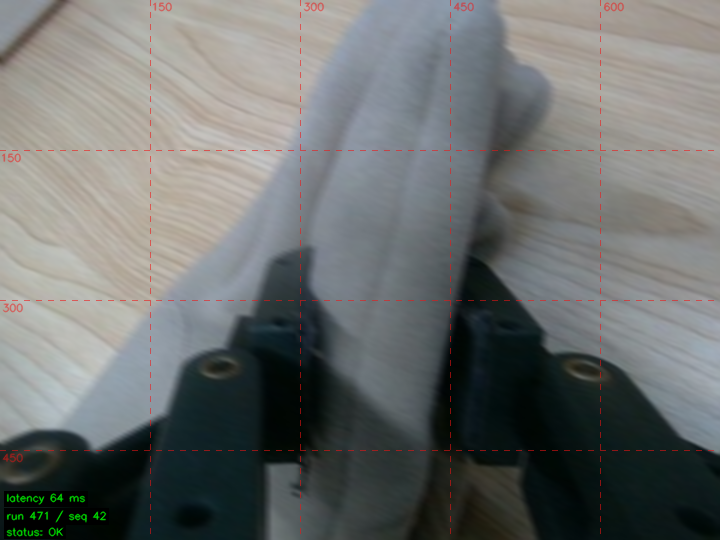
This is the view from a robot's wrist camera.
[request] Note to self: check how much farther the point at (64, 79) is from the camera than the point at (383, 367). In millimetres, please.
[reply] 114
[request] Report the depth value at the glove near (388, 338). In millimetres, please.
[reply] 78
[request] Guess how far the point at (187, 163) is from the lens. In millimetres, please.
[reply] 160
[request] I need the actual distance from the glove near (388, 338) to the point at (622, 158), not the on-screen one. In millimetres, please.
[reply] 91
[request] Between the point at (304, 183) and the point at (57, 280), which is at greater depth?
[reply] point at (57, 280)
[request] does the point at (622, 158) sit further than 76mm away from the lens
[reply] Yes.
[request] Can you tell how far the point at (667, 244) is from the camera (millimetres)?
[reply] 119
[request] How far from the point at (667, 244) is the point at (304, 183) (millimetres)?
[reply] 86
